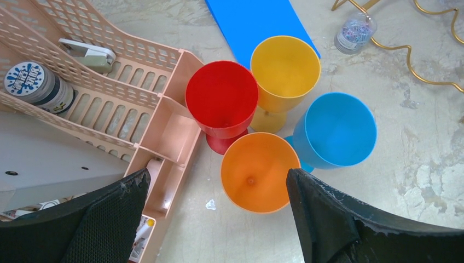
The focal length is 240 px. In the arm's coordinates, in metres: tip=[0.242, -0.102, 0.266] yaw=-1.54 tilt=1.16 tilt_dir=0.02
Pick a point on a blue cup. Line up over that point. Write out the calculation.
Blue cup: pixel (332, 141)
Spot straight below the gripper: (225, 188)
Offset right in the picture ~ 0.146 m
Offset up in the picture ~ 0.071 m
Picture right, in the arm's axes = (cos(yaw), sin(yaw)) = (cos(-1.54), sin(-1.54)) = (0.031, -1.000)
Picture up, in the arm's axes = (-sin(yaw), cos(yaw)) = (1.000, 0.031)
Move = offset right * picture right + offset up * picture up = 0.146 * (0.031, -1.000) + 0.071 * (1.000, 0.031) = (0.076, -0.144) m
Goal = tip + move = (0.242, -0.102) + (0.076, -0.144) = (0.318, -0.246) m
Distance to move = sqrt(0.076**2 + (-0.144)**2) = 0.163 m
Lined up before the move (within 0.02 m)? 0.163 >= 0.02, so no
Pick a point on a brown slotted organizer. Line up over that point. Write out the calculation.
Brown slotted organizer: pixel (128, 115)
Spot straight below the gripper: (225, 188)
Offset right in the picture ~ -0.180 m
Offset up in the picture ~ 0.144 m
Picture right, in the arm's axes = (cos(yaw), sin(yaw)) = (cos(-1.54), sin(-1.54)) = (0.031, -1.000)
Picture up, in the arm's axes = (-sin(yaw), cos(yaw)) = (1.000, 0.031)
Move = offset right * picture right + offset up * picture up = -0.180 * (0.031, -1.000) + 0.144 * (1.000, 0.031) = (0.138, 0.184) m
Goal = tip + move = (0.242, -0.102) + (0.138, 0.184) = (0.380, 0.082) m
Distance to move = sqrt(0.138**2 + 0.184**2) = 0.230 m
Lined up before the move (within 0.02 m)? 0.230 >= 0.02, so no
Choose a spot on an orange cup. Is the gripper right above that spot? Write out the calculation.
Orange cup: pixel (260, 157)
Spot straight below the gripper: (225, 188)
Offset right in the picture ~ 0.044 m
Offset up in the picture ~ 0.047 m
Picture right, in the arm's axes = (cos(yaw), sin(yaw)) = (cos(-1.54), sin(-1.54)) = (0.031, -1.000)
Picture up, in the arm's axes = (-sin(yaw), cos(yaw)) = (1.000, 0.031)
Move = offset right * picture right + offset up * picture up = 0.044 * (0.031, -1.000) + 0.047 * (1.000, 0.031) = (0.048, -0.043) m
Goal = tip + move = (0.242, -0.102) + (0.048, -0.043) = (0.290, -0.145) m
Distance to move = sqrt(0.048**2 + (-0.043)**2) = 0.064 m
Lined up (within 0.02 m)? 0.064 >= 0.02, so no
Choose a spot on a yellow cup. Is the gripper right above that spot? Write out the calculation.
Yellow cup: pixel (285, 63)
Spot straight below the gripper: (225, 188)
Offset right in the picture ~ 0.081 m
Offset up in the picture ~ 0.174 m
Picture right, in the arm's axes = (cos(yaw), sin(yaw)) = (cos(-1.54), sin(-1.54)) = (0.031, -1.000)
Picture up, in the arm's axes = (-sin(yaw), cos(yaw)) = (1.000, 0.031)
Move = offset right * picture right + offset up * picture up = 0.081 * (0.031, -1.000) + 0.174 * (1.000, 0.031) = (0.177, -0.076) m
Goal = tip + move = (0.242, -0.102) + (0.177, -0.076) = (0.419, -0.178) m
Distance to move = sqrt(0.177**2 + (-0.076)**2) = 0.193 m
Lined up (within 0.02 m)? 0.193 >= 0.02, so no
